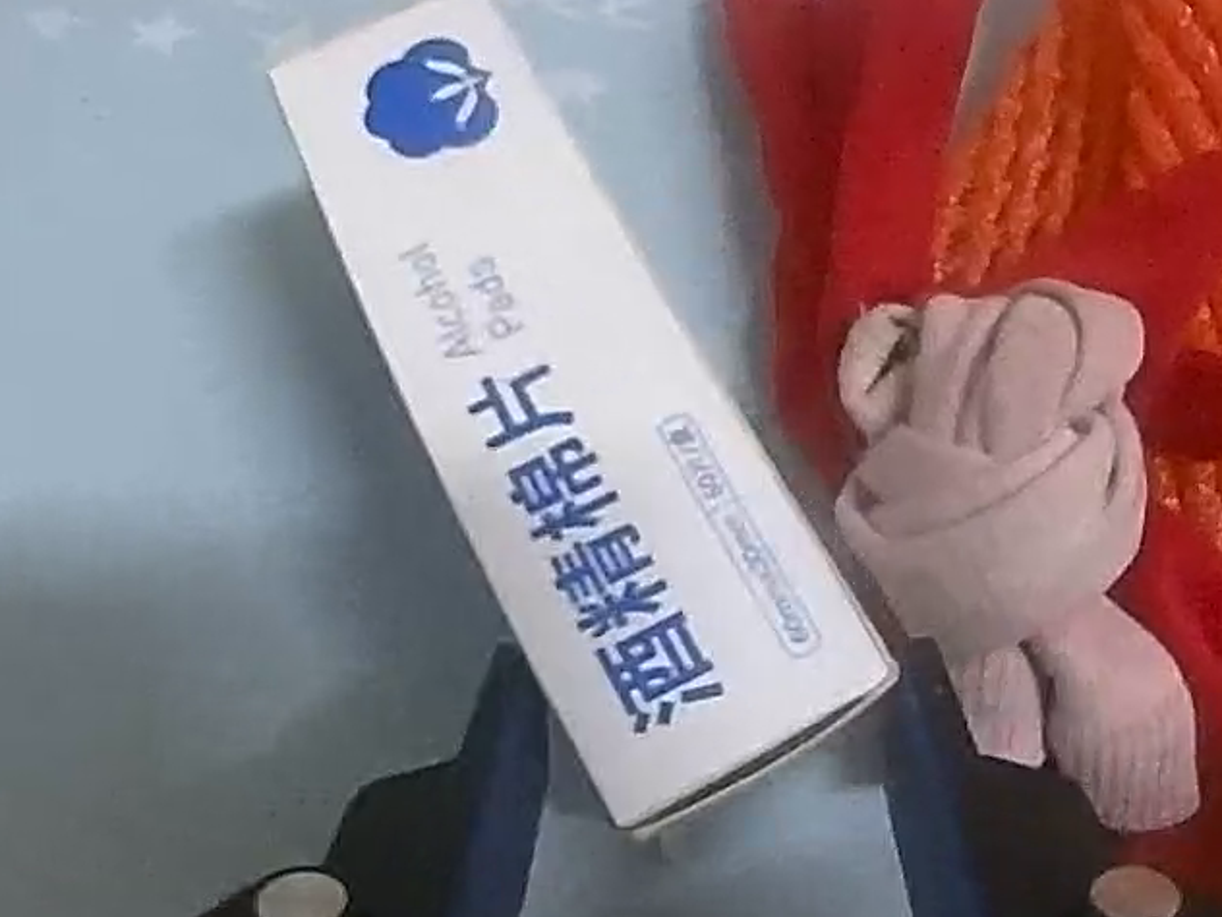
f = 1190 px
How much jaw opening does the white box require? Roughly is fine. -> 1 inch
